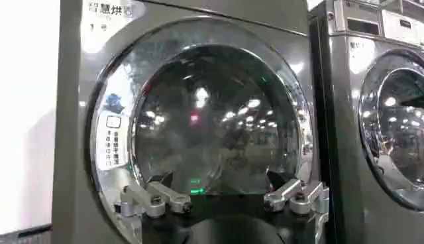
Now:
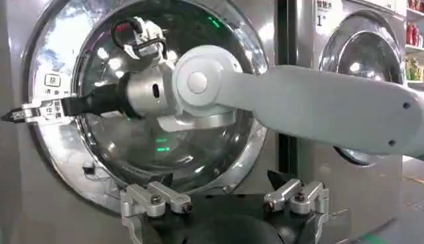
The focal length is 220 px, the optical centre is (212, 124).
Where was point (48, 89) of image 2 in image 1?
[109, 130]
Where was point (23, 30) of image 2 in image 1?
[93, 78]
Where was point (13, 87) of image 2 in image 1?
[79, 127]
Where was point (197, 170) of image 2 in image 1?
hidden
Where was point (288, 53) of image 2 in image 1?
[324, 89]
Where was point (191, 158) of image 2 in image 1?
hidden
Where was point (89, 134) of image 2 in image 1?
[140, 172]
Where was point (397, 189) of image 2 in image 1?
out of view
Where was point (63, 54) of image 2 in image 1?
[123, 97]
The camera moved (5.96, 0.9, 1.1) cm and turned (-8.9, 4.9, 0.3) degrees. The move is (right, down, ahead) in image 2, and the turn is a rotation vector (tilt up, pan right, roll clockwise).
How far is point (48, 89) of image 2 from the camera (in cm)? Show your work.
In image 1: (109, 130)
Lens distortion: small
Without the rotation = (109, 130) rotated by (8.9, -4.9, -0.3) degrees = (84, 96)
Disparity in x = 84 − 48 = 36 px
Pixels from centre = 84 − 212 = -128 px
Depth = (focal length × move right − pixels from centre × move ahead) ÷ disparity = (220 × 5.96 − (-128) × 1.1) ÷ 36 = (1311.2 − (-140.8)) ÷ 36 = 1452 ÷ 36 = 40.3 cm
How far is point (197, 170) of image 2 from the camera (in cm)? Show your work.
In image 1: hidden, so can't triangulate
Depth by eye ≈ 52.0 cm
